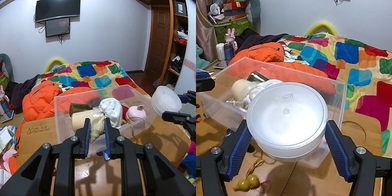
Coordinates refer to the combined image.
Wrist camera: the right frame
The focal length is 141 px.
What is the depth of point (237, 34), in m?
1.573
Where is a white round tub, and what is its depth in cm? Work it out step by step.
Location: (287, 116)
Opposite edges: (254, 140), (323, 99)
Apparent size = √((323 − 254)² + (140 − 99)²) = 80 px
Real size ≈ 5.9 cm
Distance = focal length × real size / apparent size = 141 × 5.9 / 80 = 10.4 cm
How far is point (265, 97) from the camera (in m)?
0.117
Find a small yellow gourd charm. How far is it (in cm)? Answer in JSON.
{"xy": [246, 183], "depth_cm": 15.7}
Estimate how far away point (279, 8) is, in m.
1.614
